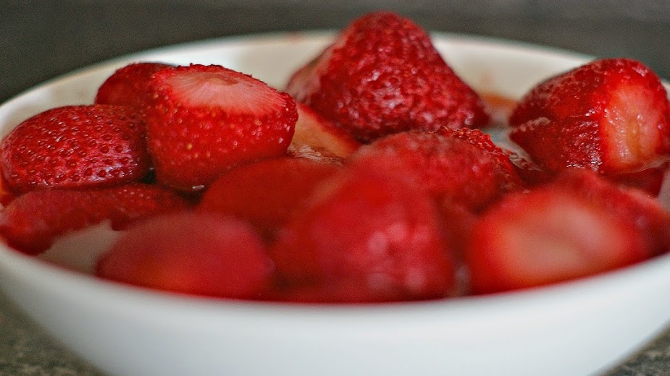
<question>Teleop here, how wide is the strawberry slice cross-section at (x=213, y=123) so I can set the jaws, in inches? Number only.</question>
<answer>1.1</answer>
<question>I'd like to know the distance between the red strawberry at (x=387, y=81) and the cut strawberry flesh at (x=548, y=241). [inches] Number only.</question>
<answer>3.3</answer>
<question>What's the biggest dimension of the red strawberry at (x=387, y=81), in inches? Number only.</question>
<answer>1.6</answer>
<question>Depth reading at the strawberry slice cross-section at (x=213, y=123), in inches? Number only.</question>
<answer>9.0</answer>
